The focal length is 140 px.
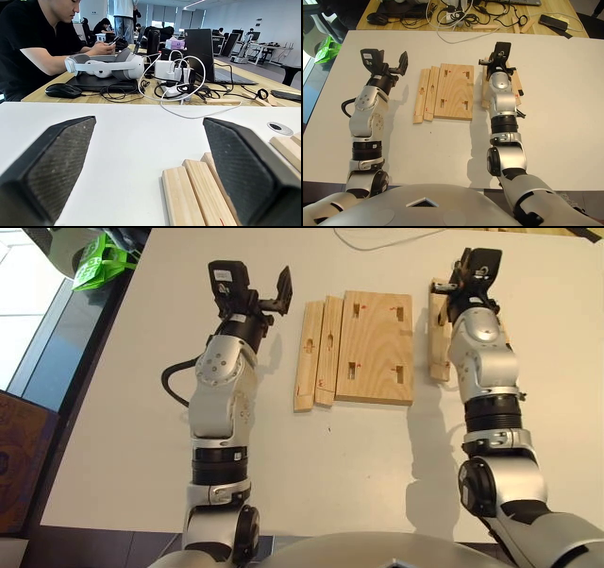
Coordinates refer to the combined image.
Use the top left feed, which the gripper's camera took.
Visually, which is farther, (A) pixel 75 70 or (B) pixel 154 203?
(A) pixel 75 70

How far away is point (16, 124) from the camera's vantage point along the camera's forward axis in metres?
0.302

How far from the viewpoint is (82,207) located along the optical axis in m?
0.178

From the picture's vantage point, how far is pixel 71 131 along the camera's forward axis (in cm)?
7.0

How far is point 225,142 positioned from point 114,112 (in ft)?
1.087

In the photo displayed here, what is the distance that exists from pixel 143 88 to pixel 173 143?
0.305m

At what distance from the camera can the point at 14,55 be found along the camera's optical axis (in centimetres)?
62.2

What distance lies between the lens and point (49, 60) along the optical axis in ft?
2.029

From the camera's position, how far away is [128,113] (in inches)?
14.84

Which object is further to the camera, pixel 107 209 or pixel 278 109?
pixel 278 109

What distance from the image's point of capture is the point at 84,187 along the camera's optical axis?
0.651ft

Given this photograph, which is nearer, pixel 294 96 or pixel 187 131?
pixel 187 131

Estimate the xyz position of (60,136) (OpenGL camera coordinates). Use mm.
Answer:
(-39, -9, -62)

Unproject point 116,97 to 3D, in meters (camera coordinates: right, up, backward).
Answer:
(-0.108, 0.062, -0.464)

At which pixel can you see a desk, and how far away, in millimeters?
(244, 89), 656 millimeters

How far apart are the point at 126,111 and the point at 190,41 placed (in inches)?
27.67

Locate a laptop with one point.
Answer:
(206, 47)

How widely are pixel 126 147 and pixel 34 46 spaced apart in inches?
26.11

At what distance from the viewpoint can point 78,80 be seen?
523 millimetres
